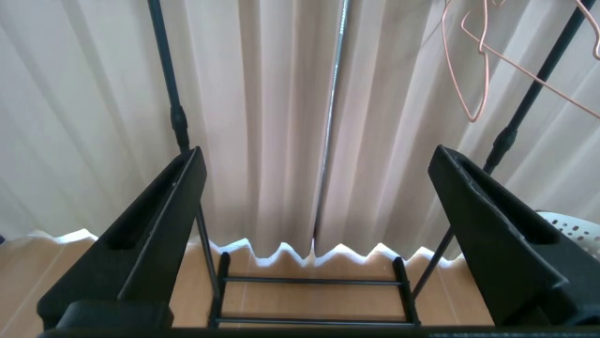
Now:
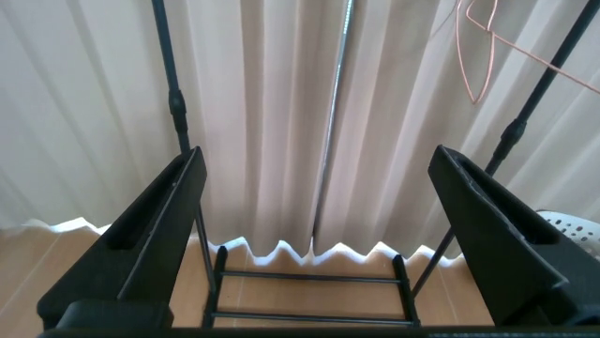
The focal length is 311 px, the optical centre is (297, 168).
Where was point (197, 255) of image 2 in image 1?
[200, 261]
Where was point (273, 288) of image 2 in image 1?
[275, 293]
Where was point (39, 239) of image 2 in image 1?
[45, 250]
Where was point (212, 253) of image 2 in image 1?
[214, 256]
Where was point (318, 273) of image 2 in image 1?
[319, 276]
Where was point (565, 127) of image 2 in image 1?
[557, 130]
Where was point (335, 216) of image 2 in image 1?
[335, 216]
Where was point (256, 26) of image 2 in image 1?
[252, 42]
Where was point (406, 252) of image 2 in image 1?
[406, 253]
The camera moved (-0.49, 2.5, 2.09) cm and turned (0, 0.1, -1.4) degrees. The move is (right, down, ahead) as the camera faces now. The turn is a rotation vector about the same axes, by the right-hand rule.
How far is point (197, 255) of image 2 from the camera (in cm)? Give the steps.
In image 1: (200, 261)
Lens distortion: small
Corrected for the turn = (200, 261) rotated by (0, -0.1, 1.4) degrees = (197, 259)
Shift in y = 259 - 255 = 4 px, too small to triangulate
Estimated depth ≈ 134.9 cm
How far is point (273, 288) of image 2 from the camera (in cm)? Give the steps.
In image 1: (275, 293)
Lens distortion: small
Corrected for the turn = (275, 293) rotated by (0, -0.1, 1.4) degrees = (271, 292)
Shift in y = 292 - 288 = 4 px, too small to triangulate
Estimated depth ≈ 125.3 cm
